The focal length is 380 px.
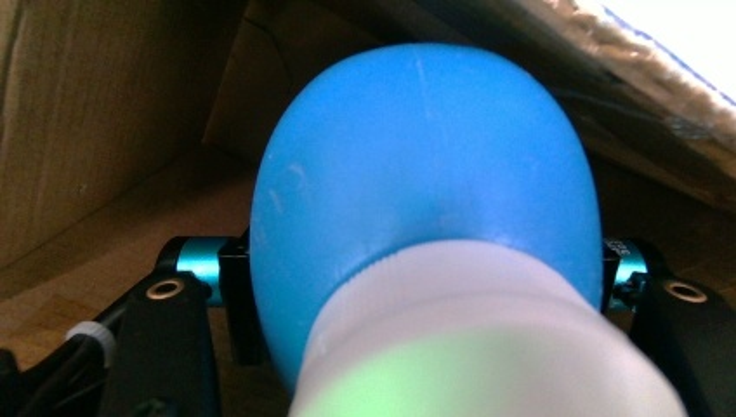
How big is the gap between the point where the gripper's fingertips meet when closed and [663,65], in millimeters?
77

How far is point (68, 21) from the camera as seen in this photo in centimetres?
7.0

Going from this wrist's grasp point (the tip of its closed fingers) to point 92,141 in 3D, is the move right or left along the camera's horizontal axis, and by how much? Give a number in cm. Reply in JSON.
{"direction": "left", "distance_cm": 7.9}

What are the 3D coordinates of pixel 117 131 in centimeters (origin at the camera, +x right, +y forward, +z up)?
(-7.0, 10.5, 2.2)

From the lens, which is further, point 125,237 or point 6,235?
point 125,237

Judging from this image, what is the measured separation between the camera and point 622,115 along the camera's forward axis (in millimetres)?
62

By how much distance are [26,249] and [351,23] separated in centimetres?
15.9

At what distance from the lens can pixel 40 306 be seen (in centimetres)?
8.0

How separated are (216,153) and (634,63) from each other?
0.628 ft

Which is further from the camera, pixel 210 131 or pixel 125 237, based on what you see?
pixel 210 131

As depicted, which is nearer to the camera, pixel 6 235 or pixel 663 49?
pixel 663 49

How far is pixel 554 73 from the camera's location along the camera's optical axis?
0.201ft

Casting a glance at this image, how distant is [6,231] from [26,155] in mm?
17

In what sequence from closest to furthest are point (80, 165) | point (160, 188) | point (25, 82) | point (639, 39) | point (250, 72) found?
1. point (639, 39)
2. point (25, 82)
3. point (80, 165)
4. point (160, 188)
5. point (250, 72)

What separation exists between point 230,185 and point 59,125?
3.90 inches

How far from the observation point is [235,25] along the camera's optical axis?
0.180 meters

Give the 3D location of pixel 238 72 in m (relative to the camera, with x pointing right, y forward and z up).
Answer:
(-0.068, 0.196, 0.071)

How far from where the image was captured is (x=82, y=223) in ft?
0.344

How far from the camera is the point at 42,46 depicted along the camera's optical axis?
0.215ft

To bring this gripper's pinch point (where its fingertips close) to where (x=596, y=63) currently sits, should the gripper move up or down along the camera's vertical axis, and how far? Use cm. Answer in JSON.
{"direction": "up", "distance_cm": 2.6}

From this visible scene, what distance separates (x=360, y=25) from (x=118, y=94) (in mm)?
122

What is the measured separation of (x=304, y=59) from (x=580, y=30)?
171 millimetres

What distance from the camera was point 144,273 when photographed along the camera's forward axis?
0.103 metres

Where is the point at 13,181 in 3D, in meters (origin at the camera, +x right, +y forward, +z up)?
(-0.068, 0.071, 0.005)

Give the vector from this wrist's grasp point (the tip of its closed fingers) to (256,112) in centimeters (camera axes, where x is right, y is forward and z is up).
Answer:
(-7.0, 9.0, 6.0)

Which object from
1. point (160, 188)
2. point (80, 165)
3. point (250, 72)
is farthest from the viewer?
point (250, 72)

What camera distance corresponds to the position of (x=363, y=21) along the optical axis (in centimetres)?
17.5
